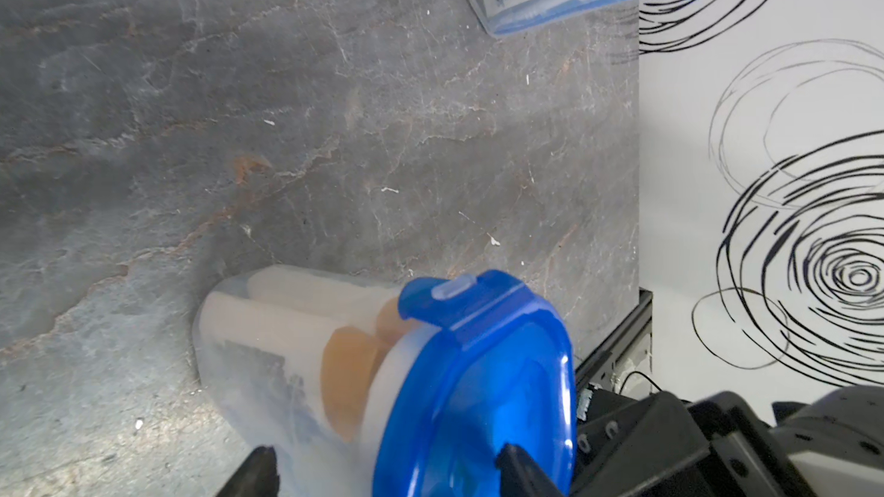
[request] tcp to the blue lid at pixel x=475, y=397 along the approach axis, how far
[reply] approx. 0.2 inches
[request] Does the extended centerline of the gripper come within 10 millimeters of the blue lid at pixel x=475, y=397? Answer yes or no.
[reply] no
